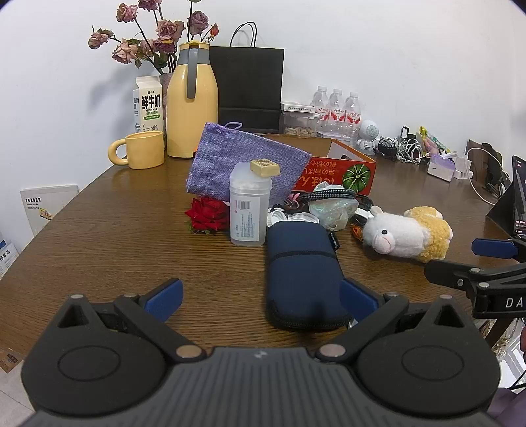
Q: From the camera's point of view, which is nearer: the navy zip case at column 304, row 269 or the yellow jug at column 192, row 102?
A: navy zip case
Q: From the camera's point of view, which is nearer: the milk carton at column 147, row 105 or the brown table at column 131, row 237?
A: brown table
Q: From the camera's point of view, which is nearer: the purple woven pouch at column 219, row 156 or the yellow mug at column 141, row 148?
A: purple woven pouch
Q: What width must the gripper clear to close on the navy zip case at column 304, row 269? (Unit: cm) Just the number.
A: 7.0
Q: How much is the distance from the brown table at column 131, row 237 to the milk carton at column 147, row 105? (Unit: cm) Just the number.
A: 48.9
